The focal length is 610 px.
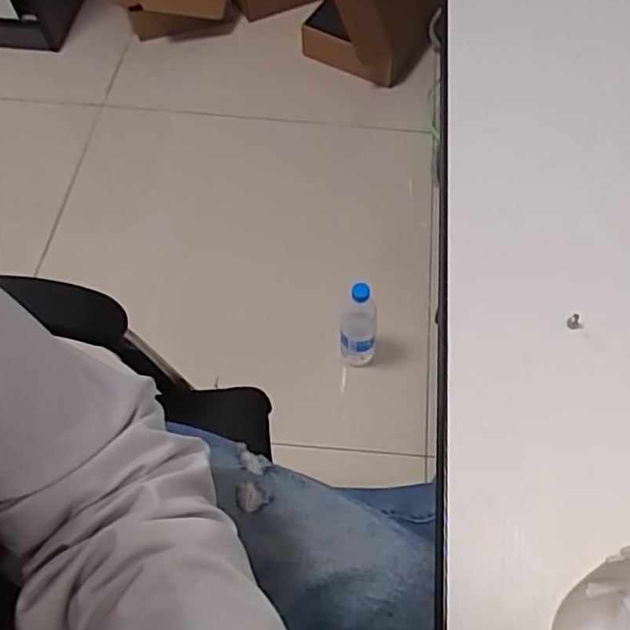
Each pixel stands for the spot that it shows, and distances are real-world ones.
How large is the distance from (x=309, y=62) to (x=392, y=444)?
0.943m

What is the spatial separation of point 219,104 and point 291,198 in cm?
26.7

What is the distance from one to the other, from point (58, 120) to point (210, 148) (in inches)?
13.92

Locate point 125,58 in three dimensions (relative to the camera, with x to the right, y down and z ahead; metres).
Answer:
(-0.456, -0.620, 1.528)

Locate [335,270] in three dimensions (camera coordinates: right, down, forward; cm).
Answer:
(5.6, -11.6, 160.8)

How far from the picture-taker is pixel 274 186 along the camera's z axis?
4.923 ft

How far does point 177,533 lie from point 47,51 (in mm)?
1572

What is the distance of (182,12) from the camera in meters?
1.506

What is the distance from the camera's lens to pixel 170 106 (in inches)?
56.85

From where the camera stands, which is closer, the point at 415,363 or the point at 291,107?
the point at 415,363

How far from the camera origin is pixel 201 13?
1.513m

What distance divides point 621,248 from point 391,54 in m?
1.190

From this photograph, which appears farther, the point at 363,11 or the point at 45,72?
the point at 45,72

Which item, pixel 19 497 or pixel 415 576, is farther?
pixel 415 576

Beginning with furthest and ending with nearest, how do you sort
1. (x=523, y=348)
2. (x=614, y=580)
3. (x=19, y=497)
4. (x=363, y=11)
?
(x=363, y=11)
(x=523, y=348)
(x=19, y=497)
(x=614, y=580)

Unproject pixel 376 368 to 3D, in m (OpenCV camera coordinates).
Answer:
(0.117, 0.100, 1.140)

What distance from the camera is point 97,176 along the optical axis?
1.584 meters

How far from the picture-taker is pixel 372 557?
38.0cm

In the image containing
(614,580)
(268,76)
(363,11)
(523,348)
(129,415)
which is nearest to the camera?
(614,580)

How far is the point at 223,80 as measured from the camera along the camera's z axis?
1482mm

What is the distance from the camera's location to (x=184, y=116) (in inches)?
56.68

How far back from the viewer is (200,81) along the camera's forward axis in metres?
1.493

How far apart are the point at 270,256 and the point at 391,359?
2.001 ft
